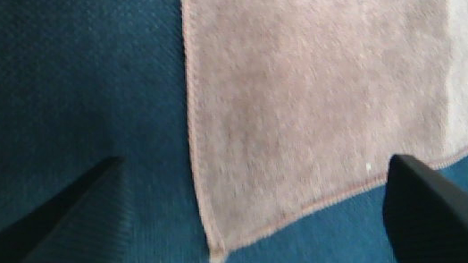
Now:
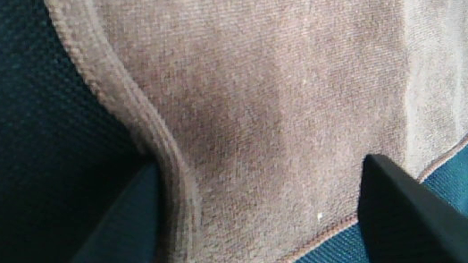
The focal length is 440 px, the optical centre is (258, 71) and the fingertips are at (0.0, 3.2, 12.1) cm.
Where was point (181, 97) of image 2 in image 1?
[266, 50]
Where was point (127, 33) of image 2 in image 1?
[233, 1]
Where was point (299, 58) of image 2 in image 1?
[358, 36]
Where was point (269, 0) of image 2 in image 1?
out of view
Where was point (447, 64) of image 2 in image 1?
out of view
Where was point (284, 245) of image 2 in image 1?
[337, 181]
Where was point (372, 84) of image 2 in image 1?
[420, 65]
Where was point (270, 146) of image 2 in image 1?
[327, 100]
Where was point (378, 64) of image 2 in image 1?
[424, 49]
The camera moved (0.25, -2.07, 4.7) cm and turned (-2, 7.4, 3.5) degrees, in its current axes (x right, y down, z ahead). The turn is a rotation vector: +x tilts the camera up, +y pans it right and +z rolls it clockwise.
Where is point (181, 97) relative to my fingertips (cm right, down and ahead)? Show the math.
In image 1: (266, 50)
Lens distortion: small
With the camera's turn undone = (266, 50) rotated by (2, -7.4, -3.5) degrees = (207, 36)
Shift in y = 36 - 97 = -61 px
Pixels from centre = 36 - 71 = -35 px
Depth = (focal length * move down - pixels from centre * move ahead) / shift = (440 * (-2.07) - (-35) * 4.7) / (-61) = (-910.8 - (-164.5)) / (-61) = -746.3 / (-61) = 12.2 cm
Right of the camera = (x - centre x) * depth / focal length = (181 - 258) * 12.2 / 440 = -2.1 cm
Down from the camera = (y - centre y) * depth / focal length = (97 - 71) * 12.2 / 440 = 0.7 cm
From the fingertips = (right, down, depth) - fingertips = (-2.1, 0.7, 12.2) - (0.0, 3.2, 12.1) = (-2.1, -2.5, 0.1) cm
Between the fingers? no
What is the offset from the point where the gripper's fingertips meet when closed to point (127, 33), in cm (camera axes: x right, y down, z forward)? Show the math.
In image 1: (233, 1)
Lens distortion: small
With the camera's turn undone = (233, 1) rotated by (2, -7.4, -3.5) degrees = (170, -13)
Shift in y = -13 - 33 = -46 px
Pixels from centre = -13 - 71 = -84 px
Depth = (focal length * move down - pixels from centre * move ahead) / shift = (440 * (-2.07) - (-84) * 4.7) / (-46) = (-910.8 - (-394.8)) / (-46) = -516 / (-46) = 11.2 cm
Right of the camera = (x - centre x) * depth / focal length = (127 - 258) * 11.2 / 440 = -3.3 cm
Down from the camera = (y - centre y) * depth / focal length = (33 - 71) * 11.2 / 440 = -1.0 cm
From the fingertips = (right, down, depth) - fingertips = (-3.3, -1.0, 11.2) - (0.0, 3.2, 12.1) = (-3.3, -4.2, -0.9) cm
Between the fingers? no
